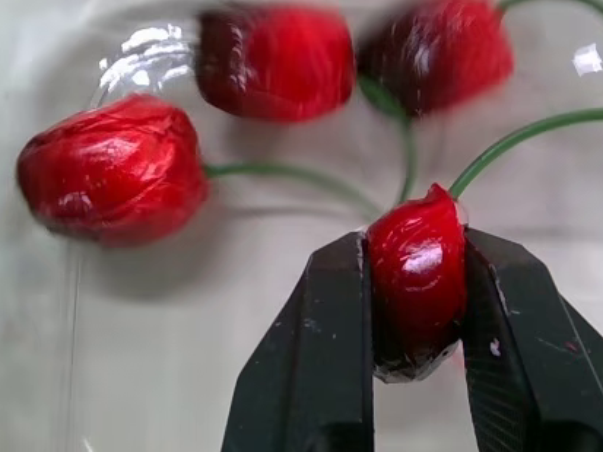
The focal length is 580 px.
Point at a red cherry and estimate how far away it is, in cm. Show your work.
Location: (114, 178)
Edges: (30, 206), (197, 149)
Apparent span = sqrt((197 - 30)^2 + (206 - 149)^2) = 176 px
True span ≈ 3.2 cm
Distance from the camera = focal length * true span / apparent span = 580 * 3.2 / 176 = 10.5 cm
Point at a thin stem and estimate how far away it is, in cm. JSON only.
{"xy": [316, 178], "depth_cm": 13.0}
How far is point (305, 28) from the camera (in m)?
0.11
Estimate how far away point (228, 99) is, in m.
0.12
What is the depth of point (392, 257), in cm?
8.5
